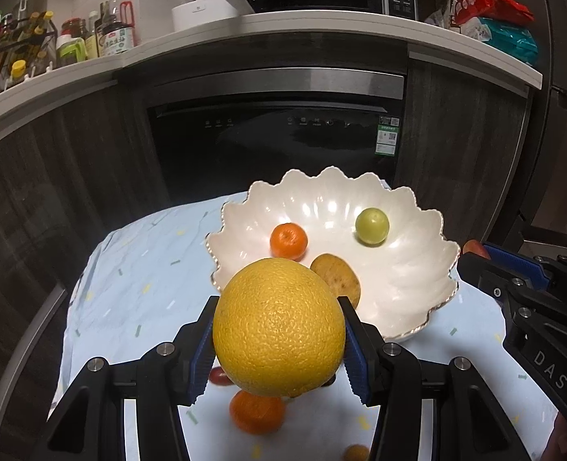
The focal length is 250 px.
[request] Distance of the white scalloped bowl seen at (x=403, y=287) relative to the big yellow citrus fruit seen at (x=279, y=327)? No need to be exact.
[reply] 24 centimeters
[request] How far would I have to move to get from the dark built-in appliance seen at (x=273, y=144) to the pale blue cloth seen at (x=139, y=287) in a straight line? No need to be exact.
[reply] 39 centimeters
[request] Estimate the real-world distance between the spot at pixel (x=383, y=73) and the spot at pixel (x=269, y=440). No need to be exact.
[reply] 56 centimeters
